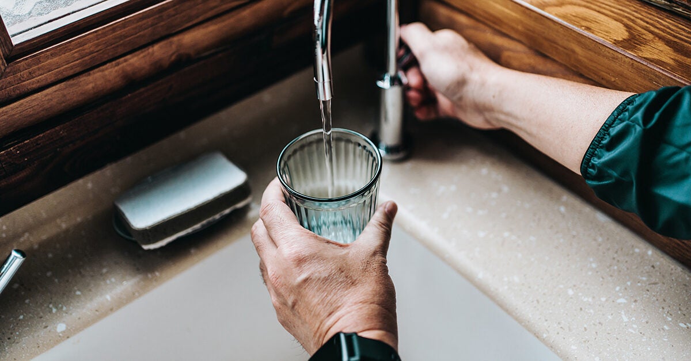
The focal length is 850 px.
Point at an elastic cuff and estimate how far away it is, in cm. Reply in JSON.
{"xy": [604, 134], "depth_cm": 66.9}
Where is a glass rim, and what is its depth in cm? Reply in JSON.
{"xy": [342, 196], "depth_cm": 63.9}
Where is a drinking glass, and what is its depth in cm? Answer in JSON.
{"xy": [345, 183], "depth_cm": 75.3}
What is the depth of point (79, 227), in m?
0.761
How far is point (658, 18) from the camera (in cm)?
67.0
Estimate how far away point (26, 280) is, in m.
0.720
